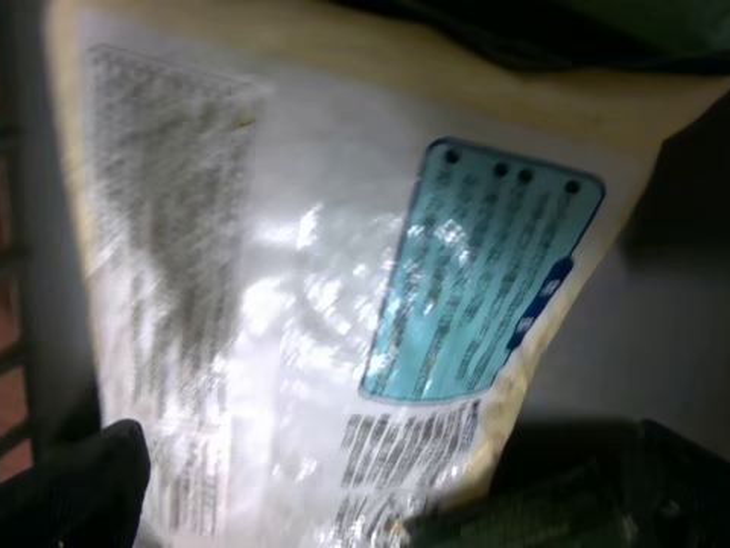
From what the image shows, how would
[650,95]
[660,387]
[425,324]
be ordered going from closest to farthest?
[650,95] → [425,324] → [660,387]

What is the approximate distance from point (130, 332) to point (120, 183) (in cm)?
3.6

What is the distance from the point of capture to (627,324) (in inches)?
4.86

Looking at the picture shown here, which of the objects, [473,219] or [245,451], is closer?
[473,219]

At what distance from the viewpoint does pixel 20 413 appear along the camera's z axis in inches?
6.76

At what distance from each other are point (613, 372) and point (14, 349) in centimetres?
17.9

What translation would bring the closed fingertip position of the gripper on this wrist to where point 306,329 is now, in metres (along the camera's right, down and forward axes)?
(-0.015, -0.022, 0.015)

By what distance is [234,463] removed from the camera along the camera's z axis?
13.4 centimetres

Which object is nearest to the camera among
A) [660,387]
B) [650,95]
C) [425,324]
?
[650,95]

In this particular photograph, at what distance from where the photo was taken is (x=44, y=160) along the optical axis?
0.456ft

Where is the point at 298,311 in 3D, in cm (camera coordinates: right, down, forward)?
(-1.4, 0.8, 10.9)

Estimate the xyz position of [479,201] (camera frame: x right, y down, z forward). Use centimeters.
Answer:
(2.2, -1.4, 9.3)

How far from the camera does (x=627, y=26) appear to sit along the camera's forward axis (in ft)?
0.303

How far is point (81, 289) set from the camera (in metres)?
0.171

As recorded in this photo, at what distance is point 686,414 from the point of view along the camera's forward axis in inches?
5.10

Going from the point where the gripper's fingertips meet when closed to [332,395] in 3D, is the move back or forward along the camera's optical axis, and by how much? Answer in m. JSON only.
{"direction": "forward", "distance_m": 0.024}

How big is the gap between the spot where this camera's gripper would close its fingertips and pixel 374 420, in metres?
0.028

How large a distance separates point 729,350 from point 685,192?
0.044 meters

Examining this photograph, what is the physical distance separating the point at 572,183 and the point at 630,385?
0.229 feet

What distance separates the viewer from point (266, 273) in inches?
4.12

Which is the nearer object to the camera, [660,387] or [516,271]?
[516,271]

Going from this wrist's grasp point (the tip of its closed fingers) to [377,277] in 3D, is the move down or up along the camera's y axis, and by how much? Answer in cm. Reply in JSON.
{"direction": "up", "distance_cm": 3.3}

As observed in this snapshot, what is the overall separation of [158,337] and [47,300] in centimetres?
7.2

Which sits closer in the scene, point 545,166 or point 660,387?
point 545,166

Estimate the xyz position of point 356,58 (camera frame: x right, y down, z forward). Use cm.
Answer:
(-0.1, -3.6, 8.3)

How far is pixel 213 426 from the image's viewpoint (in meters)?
0.127

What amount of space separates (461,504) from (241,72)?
0.128 metres
